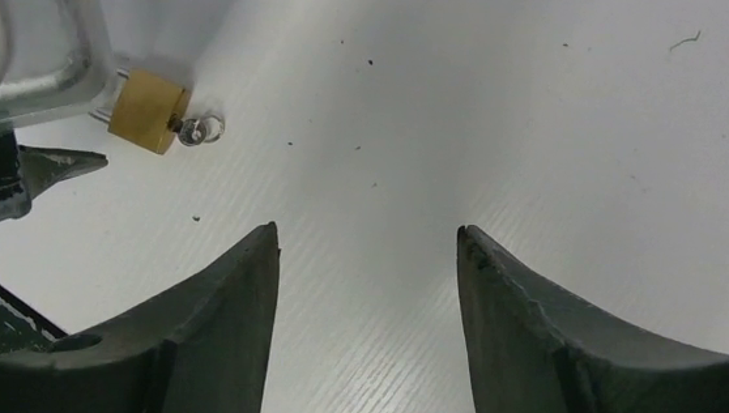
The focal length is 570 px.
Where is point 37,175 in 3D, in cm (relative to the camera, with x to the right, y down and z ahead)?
(-10.7, -1.0, 18.5)

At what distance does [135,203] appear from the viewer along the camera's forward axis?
0.30 meters

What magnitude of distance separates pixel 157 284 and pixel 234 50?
13.2cm

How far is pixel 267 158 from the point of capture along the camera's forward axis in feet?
0.97

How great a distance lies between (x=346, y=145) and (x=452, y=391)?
137 millimetres

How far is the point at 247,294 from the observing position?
114 mm

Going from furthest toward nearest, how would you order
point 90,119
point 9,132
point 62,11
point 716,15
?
point 90,119
point 716,15
point 9,132
point 62,11

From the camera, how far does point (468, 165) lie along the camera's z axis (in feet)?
0.94

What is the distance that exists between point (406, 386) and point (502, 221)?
0.10 m

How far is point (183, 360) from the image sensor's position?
0.257ft

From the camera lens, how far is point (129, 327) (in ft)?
0.27

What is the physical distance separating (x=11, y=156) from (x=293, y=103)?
16.9 centimetres

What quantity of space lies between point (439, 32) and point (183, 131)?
142mm

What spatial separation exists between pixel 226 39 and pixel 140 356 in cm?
25.5

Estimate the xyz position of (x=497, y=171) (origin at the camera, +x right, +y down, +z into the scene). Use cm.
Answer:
(6.7, -1.8, 28.5)

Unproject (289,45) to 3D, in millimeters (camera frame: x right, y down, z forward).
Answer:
(-39, -85, 292)

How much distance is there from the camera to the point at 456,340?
29.2 cm

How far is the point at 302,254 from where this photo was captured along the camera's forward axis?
29.8 centimetres

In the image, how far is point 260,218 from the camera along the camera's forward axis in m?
0.30

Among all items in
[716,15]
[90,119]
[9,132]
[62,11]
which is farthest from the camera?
[90,119]

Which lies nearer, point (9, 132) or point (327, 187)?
point (9, 132)

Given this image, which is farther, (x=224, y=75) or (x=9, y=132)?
(x=224, y=75)

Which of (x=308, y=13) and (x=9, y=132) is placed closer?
(x=9, y=132)
